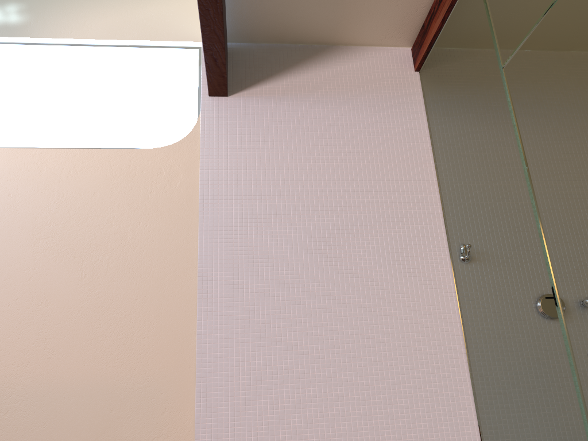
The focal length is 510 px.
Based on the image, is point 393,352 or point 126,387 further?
point 393,352

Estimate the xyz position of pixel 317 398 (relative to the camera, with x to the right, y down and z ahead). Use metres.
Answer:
(0.09, 0.60, 1.95)

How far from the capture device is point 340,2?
7.57 ft

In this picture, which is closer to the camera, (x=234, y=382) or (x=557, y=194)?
(x=557, y=194)

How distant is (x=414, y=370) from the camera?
202 cm

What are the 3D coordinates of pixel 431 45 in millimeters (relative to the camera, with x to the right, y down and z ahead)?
(641, -910, 2371)

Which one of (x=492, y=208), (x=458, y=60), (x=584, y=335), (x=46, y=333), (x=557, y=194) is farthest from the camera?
(x=458, y=60)

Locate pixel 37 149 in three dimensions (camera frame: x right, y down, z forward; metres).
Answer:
(-1.11, -0.40, 2.20)

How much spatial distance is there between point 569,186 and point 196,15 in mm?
1998

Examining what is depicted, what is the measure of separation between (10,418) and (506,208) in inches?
74.6

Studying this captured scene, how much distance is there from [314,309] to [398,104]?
111 cm

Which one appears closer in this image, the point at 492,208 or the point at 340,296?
the point at 492,208

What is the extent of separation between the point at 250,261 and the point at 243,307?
194 millimetres

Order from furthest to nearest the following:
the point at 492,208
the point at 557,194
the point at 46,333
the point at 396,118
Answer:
the point at 396,118
the point at 46,333
the point at 492,208
the point at 557,194

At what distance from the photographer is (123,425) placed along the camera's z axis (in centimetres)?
186

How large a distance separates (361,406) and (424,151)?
1.18m

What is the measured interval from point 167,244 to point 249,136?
0.62 m

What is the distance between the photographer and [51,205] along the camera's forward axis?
2113mm

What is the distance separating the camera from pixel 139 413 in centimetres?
188

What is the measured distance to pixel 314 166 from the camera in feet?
7.51

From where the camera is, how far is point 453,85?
213 centimetres

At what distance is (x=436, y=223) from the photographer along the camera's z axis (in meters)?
2.24

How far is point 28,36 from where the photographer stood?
2.43 m
